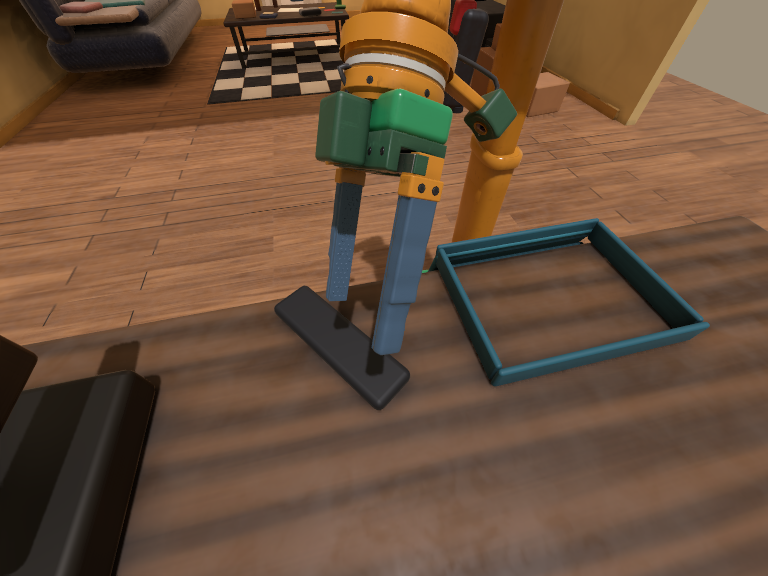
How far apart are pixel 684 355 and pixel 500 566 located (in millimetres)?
320

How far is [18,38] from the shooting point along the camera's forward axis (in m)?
2.897

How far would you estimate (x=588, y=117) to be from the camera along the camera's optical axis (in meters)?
2.780

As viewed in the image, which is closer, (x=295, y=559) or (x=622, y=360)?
(x=295, y=559)

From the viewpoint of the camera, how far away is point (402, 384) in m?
0.329

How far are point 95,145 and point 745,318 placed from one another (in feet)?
12.325

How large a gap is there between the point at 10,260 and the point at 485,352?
8.476 feet

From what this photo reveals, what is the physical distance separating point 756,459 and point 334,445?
407mm

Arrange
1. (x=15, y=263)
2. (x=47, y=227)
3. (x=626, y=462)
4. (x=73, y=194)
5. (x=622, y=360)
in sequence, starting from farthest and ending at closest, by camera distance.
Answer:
(x=73, y=194), (x=47, y=227), (x=15, y=263), (x=622, y=360), (x=626, y=462)

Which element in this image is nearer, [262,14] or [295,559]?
[295,559]

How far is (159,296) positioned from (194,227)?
52.8 centimetres

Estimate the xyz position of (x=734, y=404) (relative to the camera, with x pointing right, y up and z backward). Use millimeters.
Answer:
(373, -124, -327)

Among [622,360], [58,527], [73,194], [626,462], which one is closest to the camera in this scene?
[58,527]

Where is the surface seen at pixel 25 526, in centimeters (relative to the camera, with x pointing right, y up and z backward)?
(-26.6, -17.7, -22.8)

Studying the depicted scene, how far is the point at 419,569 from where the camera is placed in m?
0.248

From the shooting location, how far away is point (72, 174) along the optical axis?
2255 millimetres

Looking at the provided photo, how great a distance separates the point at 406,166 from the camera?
162 millimetres

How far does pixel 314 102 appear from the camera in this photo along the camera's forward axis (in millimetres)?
3051

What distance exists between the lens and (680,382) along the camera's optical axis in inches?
13.49

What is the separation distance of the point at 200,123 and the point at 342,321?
3268 millimetres

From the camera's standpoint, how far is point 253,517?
270 millimetres

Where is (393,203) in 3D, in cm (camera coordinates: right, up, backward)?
(6.2, 55.0, -199.9)

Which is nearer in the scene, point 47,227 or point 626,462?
point 626,462
